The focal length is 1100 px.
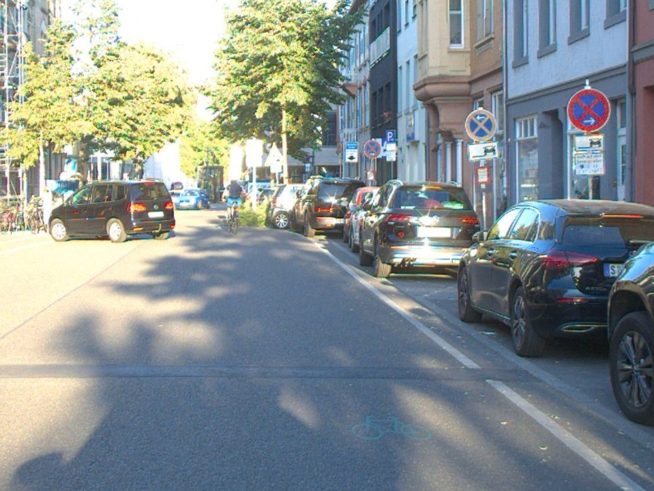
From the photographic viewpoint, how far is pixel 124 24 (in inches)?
2098

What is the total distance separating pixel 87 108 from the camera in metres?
51.3

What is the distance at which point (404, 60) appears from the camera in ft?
156

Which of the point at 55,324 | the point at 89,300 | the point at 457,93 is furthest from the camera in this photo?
the point at 457,93

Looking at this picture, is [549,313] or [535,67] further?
[535,67]

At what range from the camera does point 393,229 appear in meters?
18.8

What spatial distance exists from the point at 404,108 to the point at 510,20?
19.2m

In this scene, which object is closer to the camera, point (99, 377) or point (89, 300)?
point (99, 377)

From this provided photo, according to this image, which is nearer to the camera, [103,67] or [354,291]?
[354,291]

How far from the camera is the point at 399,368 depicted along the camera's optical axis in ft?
31.3

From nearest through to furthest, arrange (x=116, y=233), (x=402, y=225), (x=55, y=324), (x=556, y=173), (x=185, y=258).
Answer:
(x=55, y=324)
(x=402, y=225)
(x=185, y=258)
(x=556, y=173)
(x=116, y=233)

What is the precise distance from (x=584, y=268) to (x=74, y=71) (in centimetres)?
4589

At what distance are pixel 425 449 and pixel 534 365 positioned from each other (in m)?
3.55

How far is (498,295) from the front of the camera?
463 inches

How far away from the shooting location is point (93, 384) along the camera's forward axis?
8.60 m

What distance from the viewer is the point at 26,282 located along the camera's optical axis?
703 inches

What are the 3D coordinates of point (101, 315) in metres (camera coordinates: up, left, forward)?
(-0.79, 2.70, 13.10)

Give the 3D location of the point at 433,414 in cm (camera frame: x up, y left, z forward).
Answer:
(-111, -73, 774)

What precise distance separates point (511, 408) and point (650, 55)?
12387 mm

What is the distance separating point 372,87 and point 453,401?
163ft

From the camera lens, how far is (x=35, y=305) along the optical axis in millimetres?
14023

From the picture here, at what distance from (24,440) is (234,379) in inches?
93.3

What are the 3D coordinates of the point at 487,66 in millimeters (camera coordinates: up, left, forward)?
(4820, -4536, 31227)
